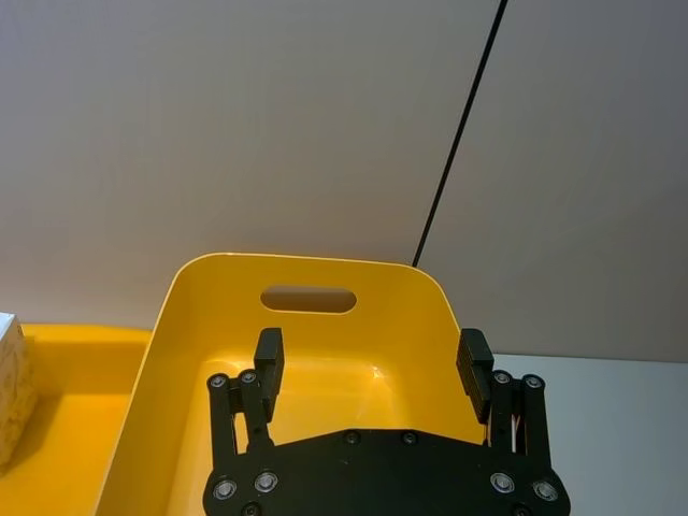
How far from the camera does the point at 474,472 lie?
11.0cm

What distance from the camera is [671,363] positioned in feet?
1.581

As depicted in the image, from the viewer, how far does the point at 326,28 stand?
9.36 inches

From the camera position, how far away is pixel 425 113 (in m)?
0.273

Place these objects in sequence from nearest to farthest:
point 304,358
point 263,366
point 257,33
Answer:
1. point 263,366
2. point 257,33
3. point 304,358

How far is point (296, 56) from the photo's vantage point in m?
0.247

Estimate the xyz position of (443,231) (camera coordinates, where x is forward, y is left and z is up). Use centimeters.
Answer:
(33.7, -7.8, 2.1)

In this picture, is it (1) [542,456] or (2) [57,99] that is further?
(2) [57,99]

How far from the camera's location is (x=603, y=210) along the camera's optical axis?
33.0 centimetres

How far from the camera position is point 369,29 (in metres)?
0.239

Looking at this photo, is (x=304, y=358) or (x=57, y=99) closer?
(x=57, y=99)

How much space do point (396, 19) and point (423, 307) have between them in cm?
21.3

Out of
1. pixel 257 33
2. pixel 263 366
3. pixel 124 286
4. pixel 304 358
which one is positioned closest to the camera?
pixel 263 366

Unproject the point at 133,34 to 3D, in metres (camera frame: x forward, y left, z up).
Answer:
(0.234, 0.119, 0.125)

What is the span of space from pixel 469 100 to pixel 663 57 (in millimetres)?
117

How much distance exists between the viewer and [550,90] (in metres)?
0.266

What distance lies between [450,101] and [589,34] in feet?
0.279

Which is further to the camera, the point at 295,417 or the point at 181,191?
the point at 295,417

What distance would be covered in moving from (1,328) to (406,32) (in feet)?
0.993

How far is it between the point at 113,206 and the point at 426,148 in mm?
227

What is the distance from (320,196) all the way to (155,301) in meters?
0.179

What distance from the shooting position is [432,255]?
13.90 inches

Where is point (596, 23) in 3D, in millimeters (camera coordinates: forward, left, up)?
(241, -144, 135)
